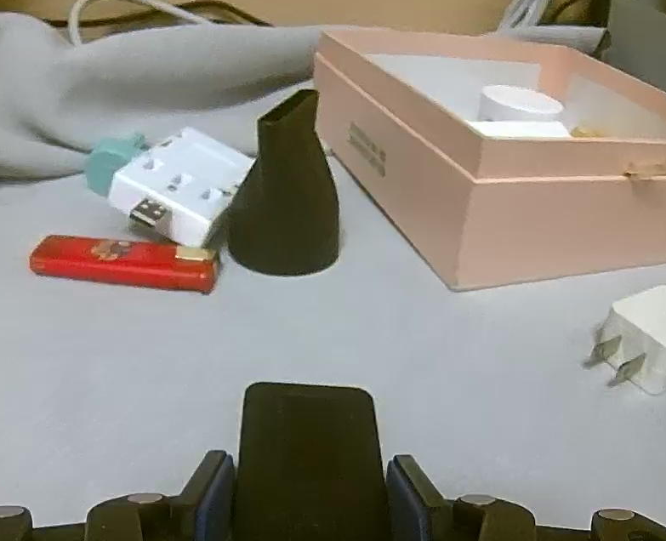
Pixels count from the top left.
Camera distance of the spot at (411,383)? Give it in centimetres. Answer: The depth is 21.3 cm.
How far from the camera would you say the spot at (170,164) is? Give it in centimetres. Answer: Estimated at 28.4 cm.
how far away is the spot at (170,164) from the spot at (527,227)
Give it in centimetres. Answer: 16.0 cm
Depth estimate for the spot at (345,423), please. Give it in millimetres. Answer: Roughly 164 mm.
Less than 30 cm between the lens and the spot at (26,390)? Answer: yes
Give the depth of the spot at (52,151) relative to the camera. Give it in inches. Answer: About 13.5 in.
